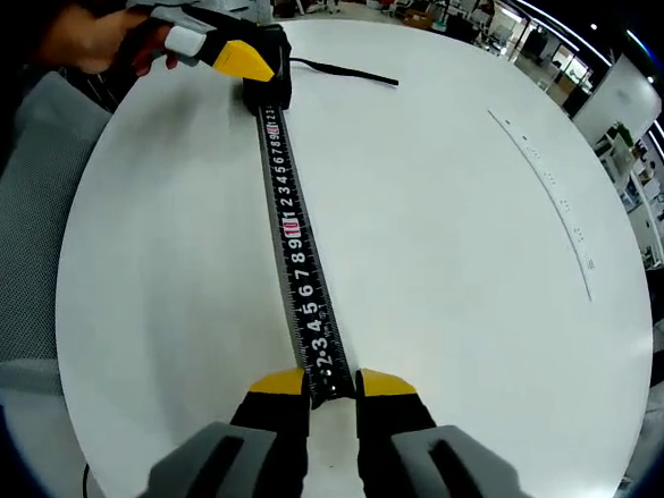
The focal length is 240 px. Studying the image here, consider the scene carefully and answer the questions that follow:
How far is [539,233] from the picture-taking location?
176 millimetres

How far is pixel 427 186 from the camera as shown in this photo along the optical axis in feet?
0.587

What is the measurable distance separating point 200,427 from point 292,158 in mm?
195

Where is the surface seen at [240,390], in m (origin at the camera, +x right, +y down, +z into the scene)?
(-0.053, 0.081, 0.114)

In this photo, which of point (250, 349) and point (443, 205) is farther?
point (443, 205)

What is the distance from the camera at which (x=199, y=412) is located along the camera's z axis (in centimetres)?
10.4

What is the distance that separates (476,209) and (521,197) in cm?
8.1

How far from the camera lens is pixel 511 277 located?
6.07 inches

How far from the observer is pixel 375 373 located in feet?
0.314

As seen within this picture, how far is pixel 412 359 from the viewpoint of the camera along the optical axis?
0.128 meters

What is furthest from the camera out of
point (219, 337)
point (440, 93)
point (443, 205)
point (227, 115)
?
point (440, 93)

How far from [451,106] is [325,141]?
19.0 centimetres

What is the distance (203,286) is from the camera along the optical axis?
13.6cm

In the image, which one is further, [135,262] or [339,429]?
[135,262]

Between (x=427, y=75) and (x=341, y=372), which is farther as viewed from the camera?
(x=427, y=75)

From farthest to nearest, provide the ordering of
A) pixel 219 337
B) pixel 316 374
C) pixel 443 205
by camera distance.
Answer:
pixel 443 205
pixel 219 337
pixel 316 374

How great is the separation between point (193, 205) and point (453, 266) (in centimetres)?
19.4

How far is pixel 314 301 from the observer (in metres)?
0.121

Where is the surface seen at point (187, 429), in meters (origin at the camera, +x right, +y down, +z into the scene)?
(-0.092, 0.112, 0.098)

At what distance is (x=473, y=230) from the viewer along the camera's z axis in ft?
0.548

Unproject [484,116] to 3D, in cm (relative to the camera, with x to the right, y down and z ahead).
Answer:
(20.9, -18.7, 24.6)

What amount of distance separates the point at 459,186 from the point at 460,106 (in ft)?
0.530

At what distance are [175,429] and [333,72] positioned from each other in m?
0.382
